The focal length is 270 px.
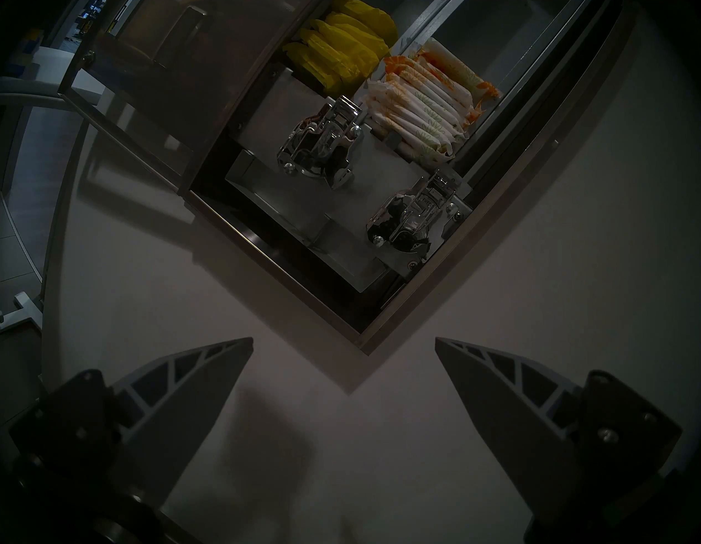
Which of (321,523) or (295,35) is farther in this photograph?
(321,523)

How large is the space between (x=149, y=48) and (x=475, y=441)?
2.330ft

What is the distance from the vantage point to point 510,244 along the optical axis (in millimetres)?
310

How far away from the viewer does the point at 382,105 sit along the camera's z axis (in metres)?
0.26

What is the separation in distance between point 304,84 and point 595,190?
36.4 centimetres

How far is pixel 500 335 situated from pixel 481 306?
0.05 metres

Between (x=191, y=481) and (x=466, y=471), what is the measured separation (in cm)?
56.0

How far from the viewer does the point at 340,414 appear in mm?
397

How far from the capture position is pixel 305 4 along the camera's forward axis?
0.778 ft

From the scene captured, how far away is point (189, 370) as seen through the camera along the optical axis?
0.07m

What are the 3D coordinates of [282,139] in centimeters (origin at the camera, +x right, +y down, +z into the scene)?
(-7.5, -14.9, 28.8)

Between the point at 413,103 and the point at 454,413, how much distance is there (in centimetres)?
39.6

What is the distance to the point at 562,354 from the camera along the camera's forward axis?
0.33m

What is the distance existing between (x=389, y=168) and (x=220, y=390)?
25.8cm

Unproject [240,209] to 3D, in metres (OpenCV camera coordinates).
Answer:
(-0.132, -0.076, 0.315)

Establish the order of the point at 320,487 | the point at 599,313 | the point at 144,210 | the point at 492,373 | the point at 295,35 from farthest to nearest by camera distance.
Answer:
the point at 320,487 > the point at 144,210 > the point at 599,313 > the point at 295,35 > the point at 492,373

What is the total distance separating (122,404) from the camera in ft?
0.18

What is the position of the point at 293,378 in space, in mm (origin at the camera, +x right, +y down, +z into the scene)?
(-86, 160, 396)

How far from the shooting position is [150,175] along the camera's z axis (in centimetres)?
36.6

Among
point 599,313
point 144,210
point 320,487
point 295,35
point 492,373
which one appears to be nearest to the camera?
point 492,373

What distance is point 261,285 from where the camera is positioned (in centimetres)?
37.3

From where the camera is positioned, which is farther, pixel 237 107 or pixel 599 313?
pixel 599 313
